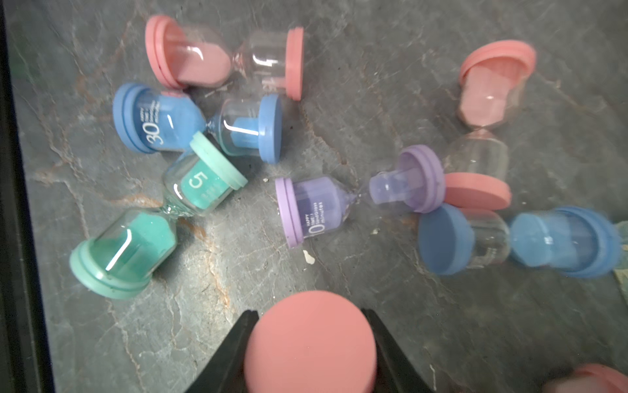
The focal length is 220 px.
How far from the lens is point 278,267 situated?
0.16 meters

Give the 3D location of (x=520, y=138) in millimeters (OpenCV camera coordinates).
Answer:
(177, -44, 182)

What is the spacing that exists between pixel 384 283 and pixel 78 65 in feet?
0.97

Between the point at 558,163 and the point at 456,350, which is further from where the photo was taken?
the point at 558,163

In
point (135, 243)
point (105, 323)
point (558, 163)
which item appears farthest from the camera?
point (558, 163)

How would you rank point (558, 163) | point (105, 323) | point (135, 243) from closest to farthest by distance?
point (135, 243)
point (105, 323)
point (558, 163)

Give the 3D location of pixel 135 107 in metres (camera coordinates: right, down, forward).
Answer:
(-0.106, -0.051, 0.135)

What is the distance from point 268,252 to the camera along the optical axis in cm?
16.4

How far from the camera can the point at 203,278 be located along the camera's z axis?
16.0cm

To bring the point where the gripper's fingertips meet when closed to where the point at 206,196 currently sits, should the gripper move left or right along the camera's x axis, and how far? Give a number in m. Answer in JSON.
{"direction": "left", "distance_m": 0.064}

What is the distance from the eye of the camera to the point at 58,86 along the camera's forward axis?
178mm

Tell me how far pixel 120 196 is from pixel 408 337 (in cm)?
23.5

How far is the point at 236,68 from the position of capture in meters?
0.16

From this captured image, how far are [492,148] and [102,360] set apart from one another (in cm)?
29.5

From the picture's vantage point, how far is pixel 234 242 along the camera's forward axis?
164 mm

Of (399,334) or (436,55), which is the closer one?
(399,334)

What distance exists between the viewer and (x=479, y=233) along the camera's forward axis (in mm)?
133

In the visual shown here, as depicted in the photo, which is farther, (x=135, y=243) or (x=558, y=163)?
(x=558, y=163)

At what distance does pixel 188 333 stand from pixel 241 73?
0.18m

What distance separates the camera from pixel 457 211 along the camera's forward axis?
13.6cm

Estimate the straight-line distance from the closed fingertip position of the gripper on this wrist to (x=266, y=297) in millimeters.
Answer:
73

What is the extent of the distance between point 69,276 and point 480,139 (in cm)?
30.3

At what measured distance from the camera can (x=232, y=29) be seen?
190mm

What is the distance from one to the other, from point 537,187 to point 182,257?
11.12 inches

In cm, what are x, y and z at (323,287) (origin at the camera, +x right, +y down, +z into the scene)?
(1.2, 6.2, 16.1)

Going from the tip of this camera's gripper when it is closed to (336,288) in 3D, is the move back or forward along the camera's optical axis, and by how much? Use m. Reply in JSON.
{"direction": "forward", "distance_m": 0.066}

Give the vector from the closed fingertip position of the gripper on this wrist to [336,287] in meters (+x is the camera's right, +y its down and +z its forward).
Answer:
(0.021, 0.012, 0.066)
